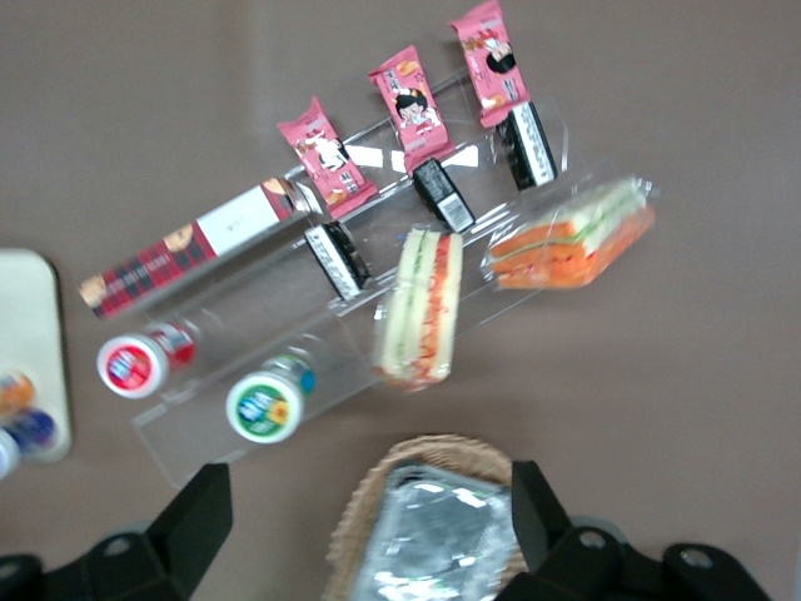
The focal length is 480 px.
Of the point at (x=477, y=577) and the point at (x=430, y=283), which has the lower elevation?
point at (x=477, y=577)
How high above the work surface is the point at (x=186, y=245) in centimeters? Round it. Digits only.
11
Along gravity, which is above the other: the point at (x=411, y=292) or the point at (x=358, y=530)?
point at (x=411, y=292)
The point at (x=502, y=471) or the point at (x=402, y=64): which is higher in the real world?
point at (x=402, y=64)
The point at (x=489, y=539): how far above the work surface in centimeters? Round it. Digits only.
7
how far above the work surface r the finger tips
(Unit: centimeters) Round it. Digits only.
45
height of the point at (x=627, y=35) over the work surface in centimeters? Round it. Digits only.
0
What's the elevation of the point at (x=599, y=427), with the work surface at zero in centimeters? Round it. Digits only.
0
